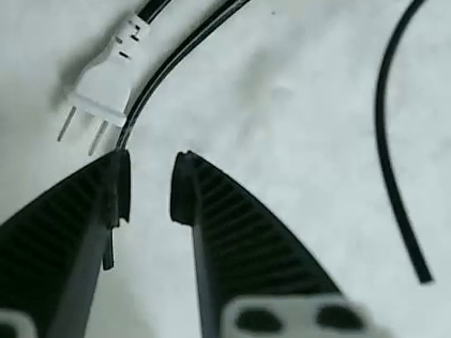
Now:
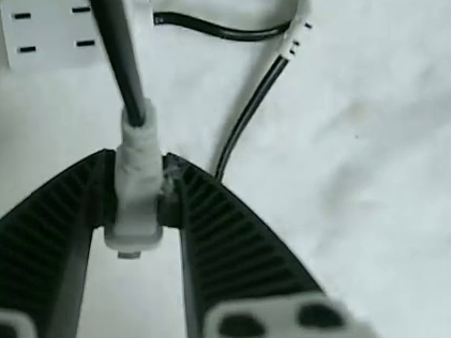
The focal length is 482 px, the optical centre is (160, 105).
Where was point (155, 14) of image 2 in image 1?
out of view
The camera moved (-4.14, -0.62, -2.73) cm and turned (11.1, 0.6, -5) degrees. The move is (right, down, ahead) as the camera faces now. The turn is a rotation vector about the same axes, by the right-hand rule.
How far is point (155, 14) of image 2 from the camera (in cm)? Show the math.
Same point in image 1: out of view, so can't triangulate
Depth: about 18.8 cm
